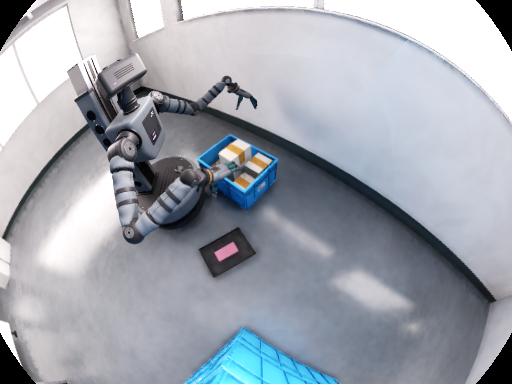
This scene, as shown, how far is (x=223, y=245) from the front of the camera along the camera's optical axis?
92.3 cm

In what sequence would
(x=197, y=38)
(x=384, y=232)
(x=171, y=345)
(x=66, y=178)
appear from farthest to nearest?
(x=66, y=178) > (x=197, y=38) > (x=384, y=232) > (x=171, y=345)

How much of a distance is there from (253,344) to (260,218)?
676 mm

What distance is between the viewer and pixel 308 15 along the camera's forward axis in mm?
515

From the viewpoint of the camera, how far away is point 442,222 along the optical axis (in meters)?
0.67

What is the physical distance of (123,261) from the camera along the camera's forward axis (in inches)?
33.12

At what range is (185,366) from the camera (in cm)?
52.9

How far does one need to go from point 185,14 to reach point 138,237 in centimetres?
177.8

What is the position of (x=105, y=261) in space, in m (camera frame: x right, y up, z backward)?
(-1.029, -0.475, -0.825)

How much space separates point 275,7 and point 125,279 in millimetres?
1749

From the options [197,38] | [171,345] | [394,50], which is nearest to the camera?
[394,50]

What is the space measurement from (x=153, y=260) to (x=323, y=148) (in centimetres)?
128.1

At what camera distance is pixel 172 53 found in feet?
4.25

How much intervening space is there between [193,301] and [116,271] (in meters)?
0.58

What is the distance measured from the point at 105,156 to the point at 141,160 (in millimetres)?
1453

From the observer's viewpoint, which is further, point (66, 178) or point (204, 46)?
point (66, 178)

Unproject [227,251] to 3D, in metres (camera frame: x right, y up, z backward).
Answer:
(-0.152, -0.317, -0.892)

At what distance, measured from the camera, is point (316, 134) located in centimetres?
105.0

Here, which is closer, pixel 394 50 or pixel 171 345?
pixel 394 50

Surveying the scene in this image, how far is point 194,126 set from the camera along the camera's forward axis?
156.3 centimetres

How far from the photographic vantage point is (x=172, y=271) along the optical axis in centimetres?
83.5

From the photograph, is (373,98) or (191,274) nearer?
(373,98)

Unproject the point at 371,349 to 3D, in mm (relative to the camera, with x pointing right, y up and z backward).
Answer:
(630, -859, -530)
